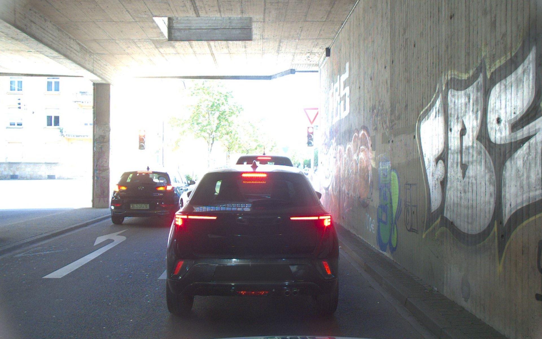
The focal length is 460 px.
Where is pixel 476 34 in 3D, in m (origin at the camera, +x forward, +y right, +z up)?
(4.65, 2.05, 1.29)

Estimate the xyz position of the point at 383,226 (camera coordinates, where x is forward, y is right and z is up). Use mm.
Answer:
(7999, 1900, -1004)

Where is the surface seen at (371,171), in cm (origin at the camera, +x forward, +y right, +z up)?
(892, 187, -10)

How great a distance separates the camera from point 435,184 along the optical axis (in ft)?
18.6

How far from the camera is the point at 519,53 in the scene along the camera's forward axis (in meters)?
3.88

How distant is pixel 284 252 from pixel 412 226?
2908mm

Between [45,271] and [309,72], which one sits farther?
[309,72]

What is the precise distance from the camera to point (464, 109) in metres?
4.90

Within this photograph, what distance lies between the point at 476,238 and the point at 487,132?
1.03 metres

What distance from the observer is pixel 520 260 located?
12.7 feet

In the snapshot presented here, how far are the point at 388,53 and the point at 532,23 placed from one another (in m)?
4.01

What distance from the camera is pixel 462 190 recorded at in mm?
4951

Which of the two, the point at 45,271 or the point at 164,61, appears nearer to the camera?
the point at 45,271

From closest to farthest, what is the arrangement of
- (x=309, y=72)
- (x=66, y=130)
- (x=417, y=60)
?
(x=417, y=60)
(x=309, y=72)
(x=66, y=130)

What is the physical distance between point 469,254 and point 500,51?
1975 millimetres

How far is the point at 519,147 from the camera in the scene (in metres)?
3.89

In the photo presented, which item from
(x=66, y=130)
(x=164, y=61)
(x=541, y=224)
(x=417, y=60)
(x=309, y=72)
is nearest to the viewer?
(x=541, y=224)

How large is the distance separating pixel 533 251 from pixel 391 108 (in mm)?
4035

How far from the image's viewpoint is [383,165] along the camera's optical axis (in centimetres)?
799

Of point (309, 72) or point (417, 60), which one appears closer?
point (417, 60)

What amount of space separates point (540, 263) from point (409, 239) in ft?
9.95

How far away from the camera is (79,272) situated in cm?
654

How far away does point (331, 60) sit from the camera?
13.5m
